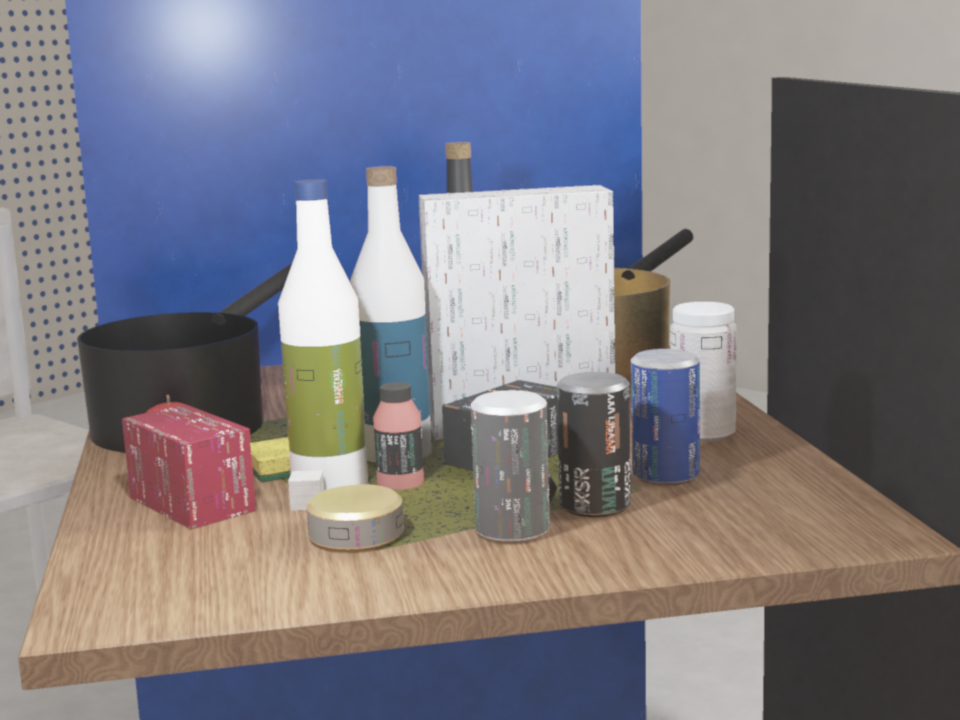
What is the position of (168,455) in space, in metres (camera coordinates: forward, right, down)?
(1.282, -0.287, 0.088)

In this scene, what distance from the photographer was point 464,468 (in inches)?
55.72

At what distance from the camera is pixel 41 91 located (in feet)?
14.261

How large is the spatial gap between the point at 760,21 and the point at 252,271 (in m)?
2.551

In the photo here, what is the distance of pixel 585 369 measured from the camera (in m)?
1.523

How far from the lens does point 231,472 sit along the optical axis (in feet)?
4.237

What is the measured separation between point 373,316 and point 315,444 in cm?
15.2

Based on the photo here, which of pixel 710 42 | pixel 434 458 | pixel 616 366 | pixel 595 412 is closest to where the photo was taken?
pixel 595 412

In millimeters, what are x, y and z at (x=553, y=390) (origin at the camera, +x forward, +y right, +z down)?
(1458, 77, 32)

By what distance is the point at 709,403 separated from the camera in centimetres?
146.0

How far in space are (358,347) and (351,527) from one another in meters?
0.215

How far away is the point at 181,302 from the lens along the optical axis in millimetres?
1934

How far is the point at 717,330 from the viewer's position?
144.4 cm

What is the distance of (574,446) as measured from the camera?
125.4 centimetres

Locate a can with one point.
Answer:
(355, 518)

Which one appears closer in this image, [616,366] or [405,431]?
[405,431]

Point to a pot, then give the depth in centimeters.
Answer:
(175, 372), 148.4 centimeters

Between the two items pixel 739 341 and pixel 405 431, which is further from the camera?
pixel 739 341

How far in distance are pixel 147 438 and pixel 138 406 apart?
19.1cm
